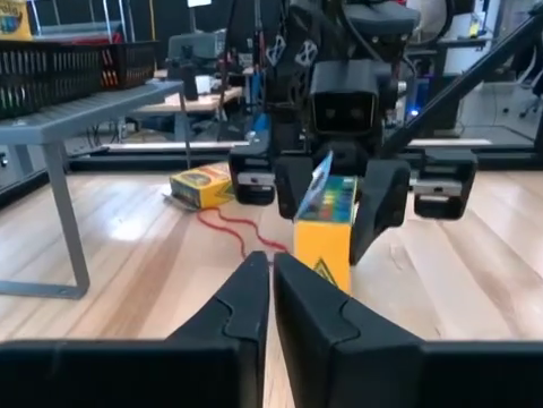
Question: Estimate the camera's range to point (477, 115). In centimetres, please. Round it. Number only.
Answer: 370

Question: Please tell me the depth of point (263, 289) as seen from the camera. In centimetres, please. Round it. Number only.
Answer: 8

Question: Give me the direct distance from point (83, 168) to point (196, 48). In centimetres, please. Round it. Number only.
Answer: 202

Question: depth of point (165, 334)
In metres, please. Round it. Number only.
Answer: 0.24

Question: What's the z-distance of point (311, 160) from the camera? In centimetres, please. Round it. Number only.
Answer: 29

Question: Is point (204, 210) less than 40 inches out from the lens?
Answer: yes

